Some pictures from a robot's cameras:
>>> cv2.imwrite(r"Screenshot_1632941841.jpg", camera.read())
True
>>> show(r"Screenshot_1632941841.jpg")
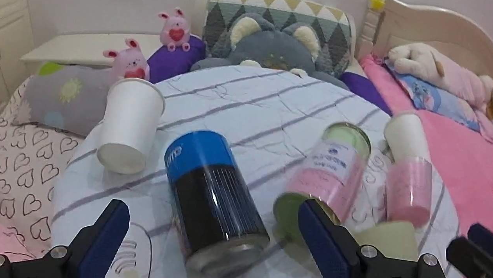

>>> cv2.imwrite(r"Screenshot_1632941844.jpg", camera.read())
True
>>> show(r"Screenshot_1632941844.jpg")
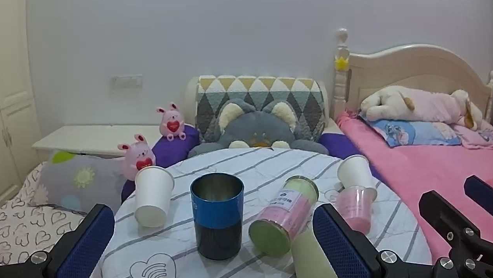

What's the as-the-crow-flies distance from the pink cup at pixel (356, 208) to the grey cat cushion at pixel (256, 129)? About 77.7 centimeters.
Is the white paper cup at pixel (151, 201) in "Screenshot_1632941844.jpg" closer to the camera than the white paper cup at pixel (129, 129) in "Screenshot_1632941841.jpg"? No.
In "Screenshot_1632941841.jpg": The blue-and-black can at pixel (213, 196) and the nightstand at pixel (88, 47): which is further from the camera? The nightstand.
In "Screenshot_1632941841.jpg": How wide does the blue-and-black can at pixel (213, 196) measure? About 6.0 centimeters.
